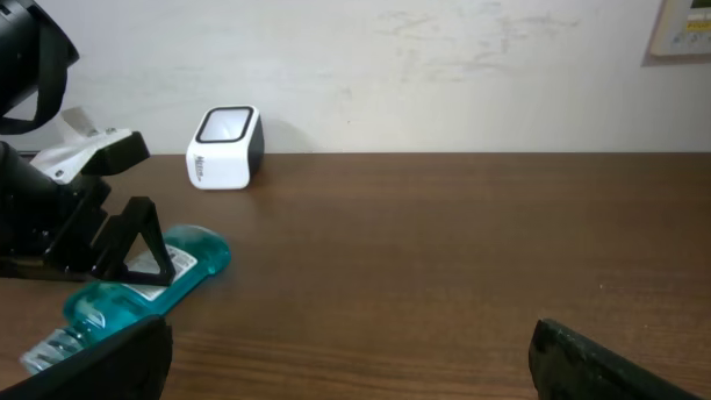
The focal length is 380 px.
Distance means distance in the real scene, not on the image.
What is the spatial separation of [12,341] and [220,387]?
204 millimetres

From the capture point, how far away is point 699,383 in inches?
10.16

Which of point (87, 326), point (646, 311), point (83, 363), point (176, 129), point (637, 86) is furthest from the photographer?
point (176, 129)

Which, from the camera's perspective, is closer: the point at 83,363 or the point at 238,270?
the point at 83,363

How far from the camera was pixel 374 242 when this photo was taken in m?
0.41

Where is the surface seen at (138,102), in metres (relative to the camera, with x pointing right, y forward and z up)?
(-0.374, 0.640, 0.168)

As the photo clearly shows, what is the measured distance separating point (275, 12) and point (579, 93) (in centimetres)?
45.8

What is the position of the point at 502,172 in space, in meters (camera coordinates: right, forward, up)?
(0.211, 0.545, 0.039)

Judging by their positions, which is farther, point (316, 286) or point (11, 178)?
point (316, 286)

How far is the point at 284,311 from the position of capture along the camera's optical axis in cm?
33.3

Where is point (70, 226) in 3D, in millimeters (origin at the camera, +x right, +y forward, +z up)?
(-186, 240, -17)

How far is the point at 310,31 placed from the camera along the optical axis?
0.55 meters

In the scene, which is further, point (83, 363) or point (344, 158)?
point (344, 158)

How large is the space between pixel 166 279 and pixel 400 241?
9.15 inches

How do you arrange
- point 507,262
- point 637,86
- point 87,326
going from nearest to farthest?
1. point 87,326
2. point 507,262
3. point 637,86

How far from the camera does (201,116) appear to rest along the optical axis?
25.19 inches

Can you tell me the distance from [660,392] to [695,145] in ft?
2.28

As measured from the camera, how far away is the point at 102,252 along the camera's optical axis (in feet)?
0.81

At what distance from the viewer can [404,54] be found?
21.73 inches

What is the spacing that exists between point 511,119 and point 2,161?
0.59 metres

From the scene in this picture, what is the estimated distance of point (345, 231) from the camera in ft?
1.43

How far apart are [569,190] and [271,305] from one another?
400 mm

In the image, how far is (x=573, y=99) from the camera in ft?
1.82
